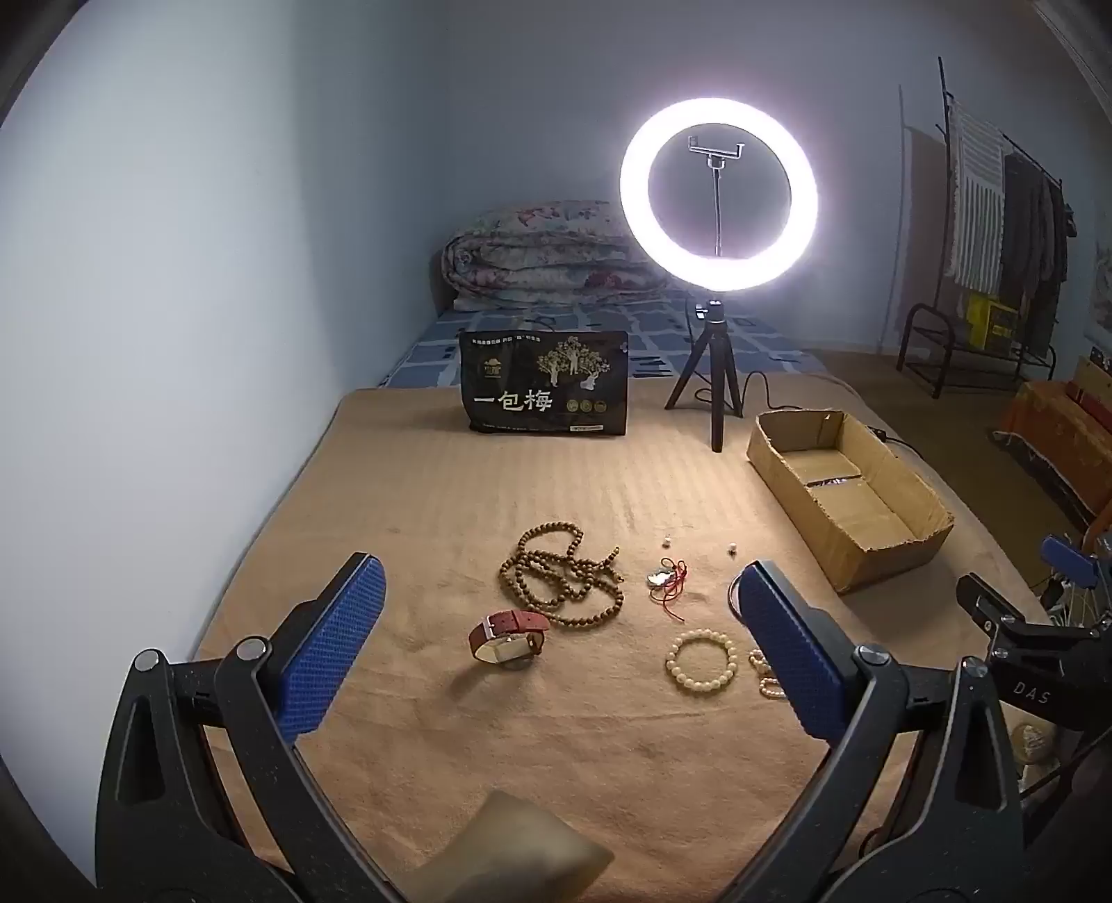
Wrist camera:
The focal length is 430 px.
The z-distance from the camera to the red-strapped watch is 0.293 metres.
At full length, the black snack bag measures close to 0.234 metres.
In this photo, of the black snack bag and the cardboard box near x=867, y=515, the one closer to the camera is the cardboard box.
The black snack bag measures 0.143 metres across.
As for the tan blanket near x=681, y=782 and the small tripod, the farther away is the small tripod.
